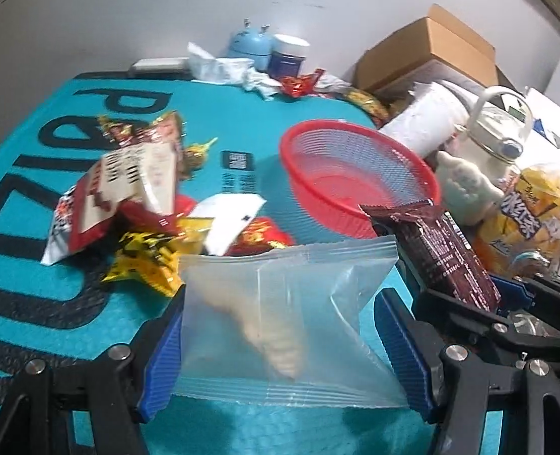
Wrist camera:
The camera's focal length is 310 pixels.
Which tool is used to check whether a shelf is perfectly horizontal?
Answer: A spirit level is used to check whether a shelf is horizontal.
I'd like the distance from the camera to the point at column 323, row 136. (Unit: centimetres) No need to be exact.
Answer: About 36 cm.
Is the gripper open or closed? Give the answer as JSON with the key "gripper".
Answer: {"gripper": "open"}
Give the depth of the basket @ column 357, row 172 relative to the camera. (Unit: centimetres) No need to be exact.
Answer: About 39 cm.
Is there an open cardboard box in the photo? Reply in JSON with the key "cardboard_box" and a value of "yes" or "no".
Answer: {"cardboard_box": "yes"}
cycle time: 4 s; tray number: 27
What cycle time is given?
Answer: The cycle time given is 4 s.
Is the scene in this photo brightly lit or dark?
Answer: The scene is brightly lit.
